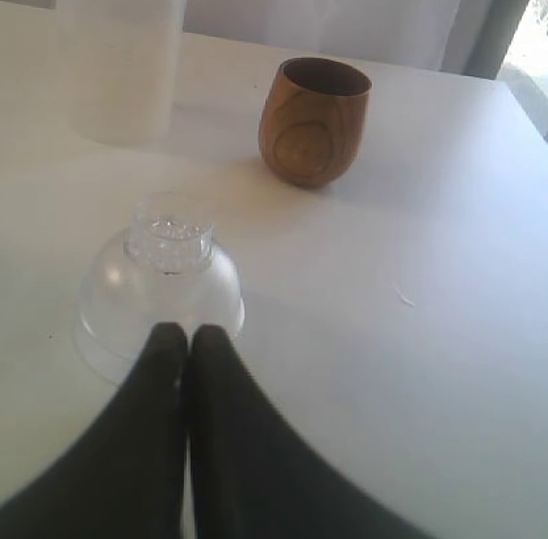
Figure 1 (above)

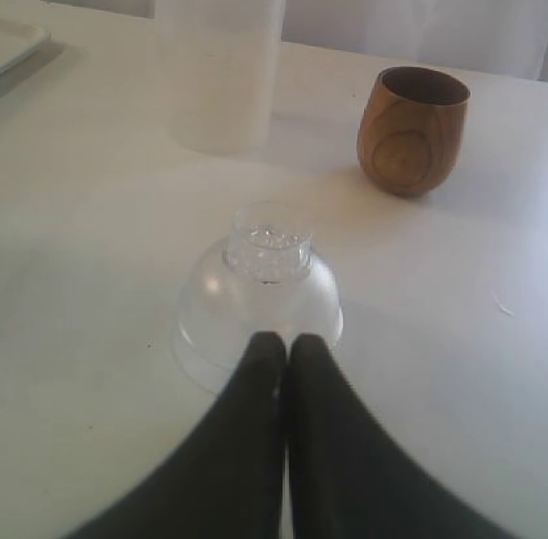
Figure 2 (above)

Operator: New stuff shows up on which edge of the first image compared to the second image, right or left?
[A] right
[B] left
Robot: [A] right
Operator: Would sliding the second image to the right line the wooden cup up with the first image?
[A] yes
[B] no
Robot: [B] no
